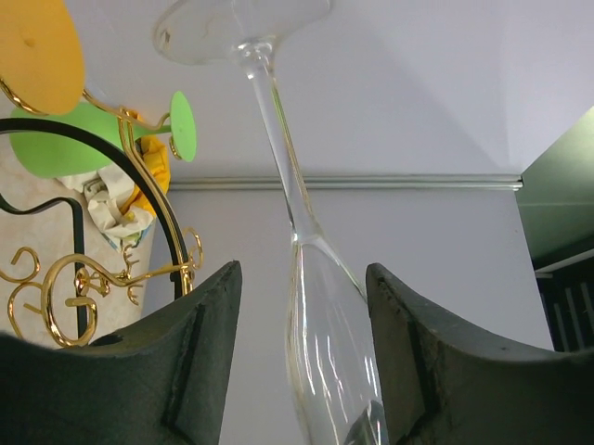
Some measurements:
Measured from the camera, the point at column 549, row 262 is 2.321 m away.
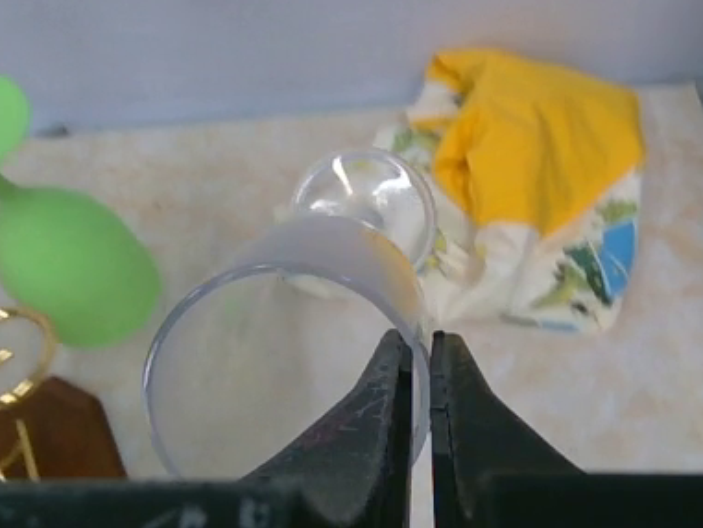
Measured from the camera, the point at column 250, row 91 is 0.683 m away.
